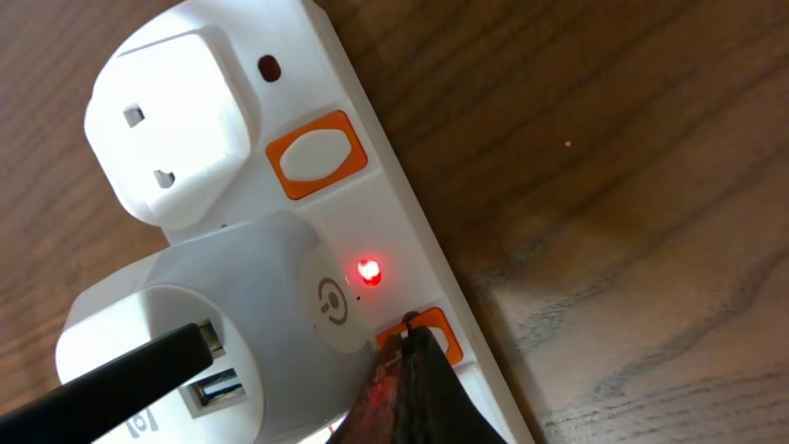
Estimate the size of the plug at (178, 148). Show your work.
Real size ≈ 4.4 cm
Endpoints: (130, 51), (209, 209)
Size in pixels = sqrt((209 - 130)^2 + (209 - 51)^2) = 177 px
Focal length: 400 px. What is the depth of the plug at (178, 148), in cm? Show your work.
Depth = focal length * real size / size in pixels = 400 * 4.4 / 177 = 9.9 cm
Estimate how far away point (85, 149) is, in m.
0.148
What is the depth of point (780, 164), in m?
0.090
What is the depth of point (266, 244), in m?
0.075
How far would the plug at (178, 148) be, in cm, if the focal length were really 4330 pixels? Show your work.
Depth = focal length * real size / size in pixels = 4330 * 4.4 / 177 = 107.6 cm
